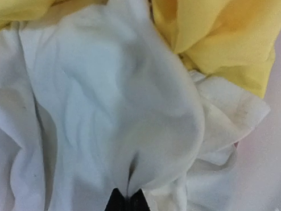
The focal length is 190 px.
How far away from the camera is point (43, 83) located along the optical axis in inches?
4.92

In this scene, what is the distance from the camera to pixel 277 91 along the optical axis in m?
0.11

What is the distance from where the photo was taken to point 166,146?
0.09m

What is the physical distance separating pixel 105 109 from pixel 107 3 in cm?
6.1

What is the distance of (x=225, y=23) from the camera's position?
0.07 m

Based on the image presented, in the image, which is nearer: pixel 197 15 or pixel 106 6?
pixel 197 15

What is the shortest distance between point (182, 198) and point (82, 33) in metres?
0.12

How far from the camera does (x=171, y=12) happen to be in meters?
0.08

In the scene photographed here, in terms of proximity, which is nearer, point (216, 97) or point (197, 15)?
point (197, 15)

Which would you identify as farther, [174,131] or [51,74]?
[51,74]

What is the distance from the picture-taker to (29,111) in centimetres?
12.5

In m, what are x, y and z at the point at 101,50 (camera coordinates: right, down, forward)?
(-0.021, -0.030, 0.100)

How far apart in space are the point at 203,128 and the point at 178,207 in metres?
0.06

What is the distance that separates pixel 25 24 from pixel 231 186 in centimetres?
19.0

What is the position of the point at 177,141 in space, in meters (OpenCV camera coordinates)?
(0.017, 0.017, 0.090)

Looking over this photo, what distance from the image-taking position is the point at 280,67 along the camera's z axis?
0.344ft

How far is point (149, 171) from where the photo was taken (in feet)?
0.30
